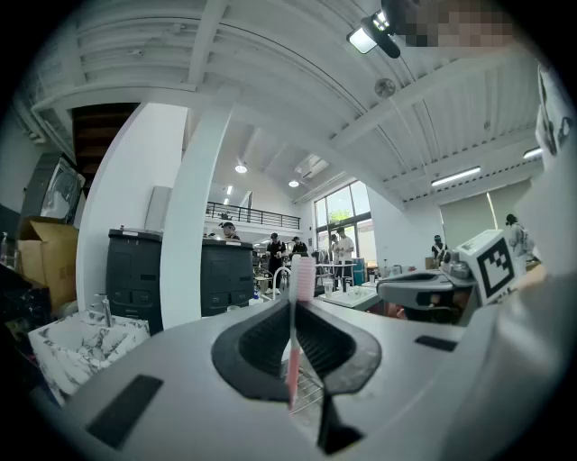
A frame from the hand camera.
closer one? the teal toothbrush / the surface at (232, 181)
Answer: teal toothbrush not found
